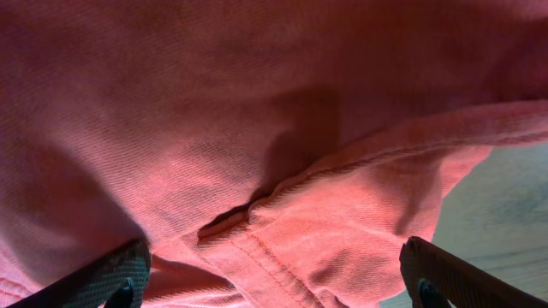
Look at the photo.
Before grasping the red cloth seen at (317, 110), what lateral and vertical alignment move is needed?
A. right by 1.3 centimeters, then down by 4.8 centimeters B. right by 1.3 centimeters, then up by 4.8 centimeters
B

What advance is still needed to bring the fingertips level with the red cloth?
0.6 centimeters.

